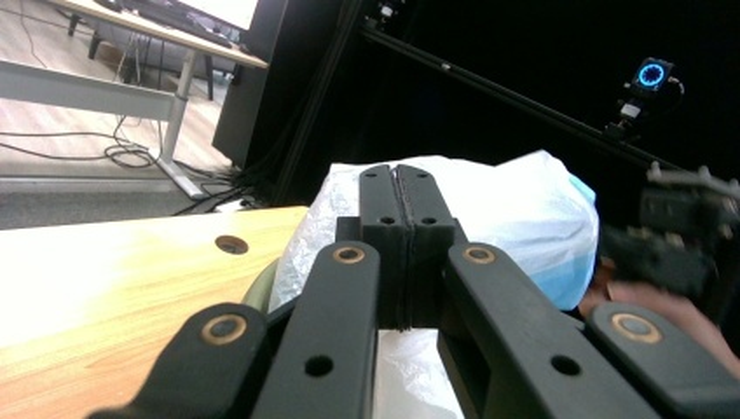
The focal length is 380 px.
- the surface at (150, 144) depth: 216.9 cm
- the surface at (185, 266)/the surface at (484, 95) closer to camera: The surface at (185, 266)
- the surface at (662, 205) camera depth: 29.1 cm
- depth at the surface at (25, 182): 143.5 cm
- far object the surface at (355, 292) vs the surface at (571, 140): The surface at (571, 140)
